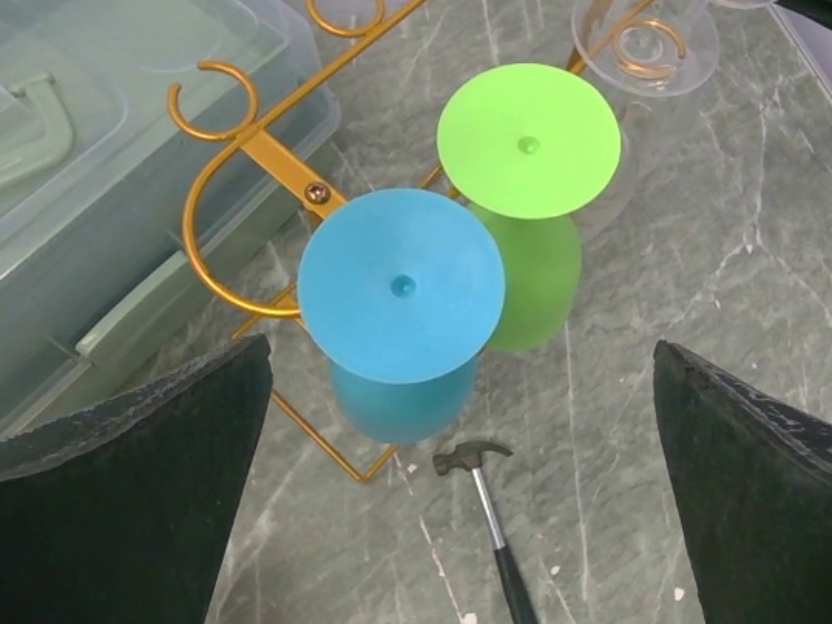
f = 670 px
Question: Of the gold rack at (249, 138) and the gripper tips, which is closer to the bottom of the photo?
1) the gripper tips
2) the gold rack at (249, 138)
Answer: 1)

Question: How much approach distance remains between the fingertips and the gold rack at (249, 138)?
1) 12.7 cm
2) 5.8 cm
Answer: 1)

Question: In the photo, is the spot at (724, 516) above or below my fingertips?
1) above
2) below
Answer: 2)

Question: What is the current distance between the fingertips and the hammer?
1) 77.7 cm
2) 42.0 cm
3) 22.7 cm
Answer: 2)

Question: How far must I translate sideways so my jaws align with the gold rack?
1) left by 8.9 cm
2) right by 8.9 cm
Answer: 1)

